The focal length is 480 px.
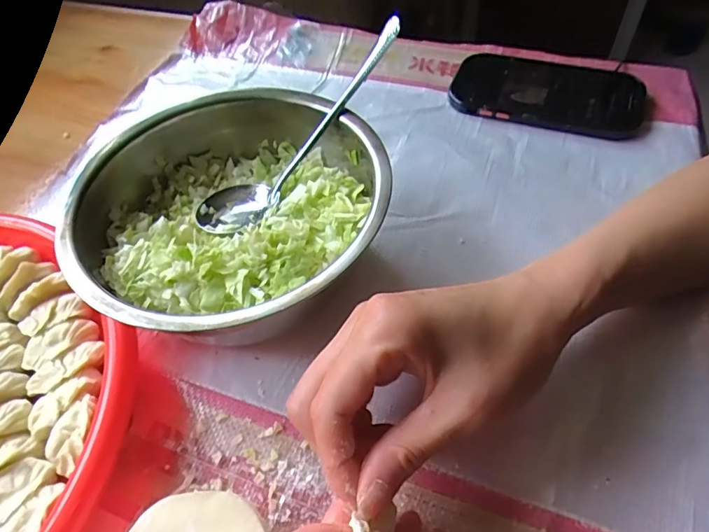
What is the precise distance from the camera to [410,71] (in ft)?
1.55

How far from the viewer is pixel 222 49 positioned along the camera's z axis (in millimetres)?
522

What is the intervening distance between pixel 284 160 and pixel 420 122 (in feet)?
0.42

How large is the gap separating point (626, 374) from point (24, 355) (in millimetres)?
340

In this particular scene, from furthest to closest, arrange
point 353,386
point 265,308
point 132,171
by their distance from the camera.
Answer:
1. point 132,171
2. point 265,308
3. point 353,386

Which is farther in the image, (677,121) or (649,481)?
(677,121)

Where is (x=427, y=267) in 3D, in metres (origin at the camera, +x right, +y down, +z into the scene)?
(0.049, 0.001, 0.323)

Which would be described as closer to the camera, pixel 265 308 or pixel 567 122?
pixel 265 308

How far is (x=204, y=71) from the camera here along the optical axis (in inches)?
19.59

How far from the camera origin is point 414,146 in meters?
0.38

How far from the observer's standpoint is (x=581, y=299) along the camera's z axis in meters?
0.21

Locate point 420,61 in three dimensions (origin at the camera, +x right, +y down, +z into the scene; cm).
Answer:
(6.6, -20.4, 48.2)

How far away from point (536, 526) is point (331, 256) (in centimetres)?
16.5

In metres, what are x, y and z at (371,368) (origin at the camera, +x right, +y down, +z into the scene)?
(0.007, 0.040, 0.186)

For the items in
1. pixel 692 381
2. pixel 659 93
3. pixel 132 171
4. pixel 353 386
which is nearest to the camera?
pixel 353 386

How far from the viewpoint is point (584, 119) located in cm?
39.0

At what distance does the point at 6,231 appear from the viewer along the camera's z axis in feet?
1.10

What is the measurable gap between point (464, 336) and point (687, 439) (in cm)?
14.7

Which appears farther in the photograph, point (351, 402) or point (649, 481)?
point (649, 481)

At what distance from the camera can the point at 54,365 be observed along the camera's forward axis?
0.27 m

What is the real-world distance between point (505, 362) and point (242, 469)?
0.15 m

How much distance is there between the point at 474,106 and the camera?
412 millimetres

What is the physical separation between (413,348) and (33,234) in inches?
11.11
